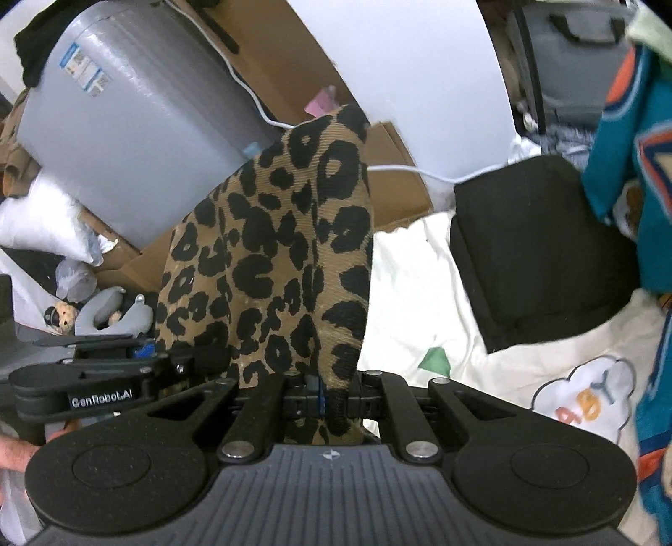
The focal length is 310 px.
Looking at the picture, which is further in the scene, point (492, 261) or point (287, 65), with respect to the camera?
point (287, 65)

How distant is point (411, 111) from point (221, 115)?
444 millimetres

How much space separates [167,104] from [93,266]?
596mm

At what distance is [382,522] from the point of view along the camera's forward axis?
3.9cm

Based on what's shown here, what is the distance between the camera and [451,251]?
45.6 cm

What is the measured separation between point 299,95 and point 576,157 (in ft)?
2.13

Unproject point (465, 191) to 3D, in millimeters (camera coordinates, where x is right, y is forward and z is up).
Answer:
(212, 459, 152)

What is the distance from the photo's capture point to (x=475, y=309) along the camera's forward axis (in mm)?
384

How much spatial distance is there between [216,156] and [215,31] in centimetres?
32.3

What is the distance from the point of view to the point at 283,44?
551 mm

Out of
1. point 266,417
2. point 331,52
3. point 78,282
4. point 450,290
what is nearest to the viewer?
point 266,417

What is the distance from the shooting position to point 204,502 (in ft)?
0.13

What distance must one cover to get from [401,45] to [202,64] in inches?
20.43

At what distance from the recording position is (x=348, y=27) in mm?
310

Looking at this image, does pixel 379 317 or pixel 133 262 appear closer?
pixel 379 317

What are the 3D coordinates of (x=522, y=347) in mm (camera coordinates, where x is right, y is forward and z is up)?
(240, 339, -80)

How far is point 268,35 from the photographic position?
53.0 cm

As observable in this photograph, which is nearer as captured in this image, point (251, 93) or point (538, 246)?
point (538, 246)

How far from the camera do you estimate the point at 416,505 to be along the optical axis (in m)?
0.04

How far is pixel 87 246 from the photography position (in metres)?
0.69

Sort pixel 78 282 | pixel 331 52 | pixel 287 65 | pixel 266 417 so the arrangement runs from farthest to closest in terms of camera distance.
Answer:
pixel 78 282 → pixel 287 65 → pixel 331 52 → pixel 266 417

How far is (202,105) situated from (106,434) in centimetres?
71.1

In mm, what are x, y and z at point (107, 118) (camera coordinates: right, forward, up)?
(-488, 464, 358)
